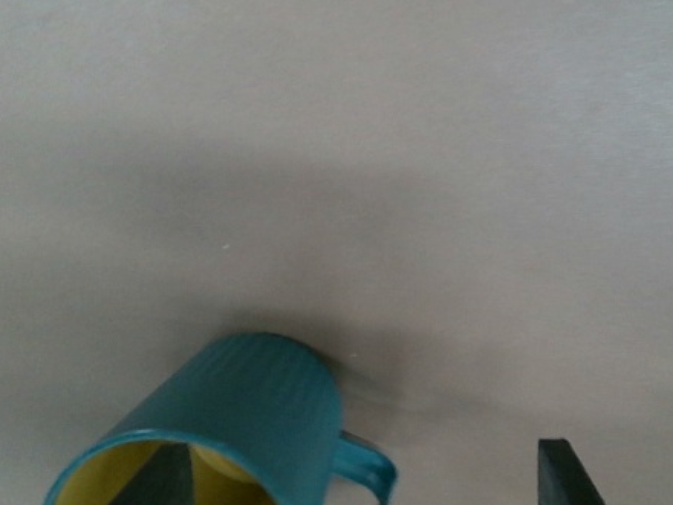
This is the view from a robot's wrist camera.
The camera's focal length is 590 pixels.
So that the arms' paths don't cross, which object should the right-hand arm in the image handle, the handle seen at column 367, row 475 or the cup seen at column 256, row 409?
=> the handle
If the cup seen at column 256, row 409 and the handle seen at column 367, row 475 were accidentally swapped, on which side of the handle seen at column 367, row 475 would the cup seen at column 256, row 409 then be, right or left?
=> right
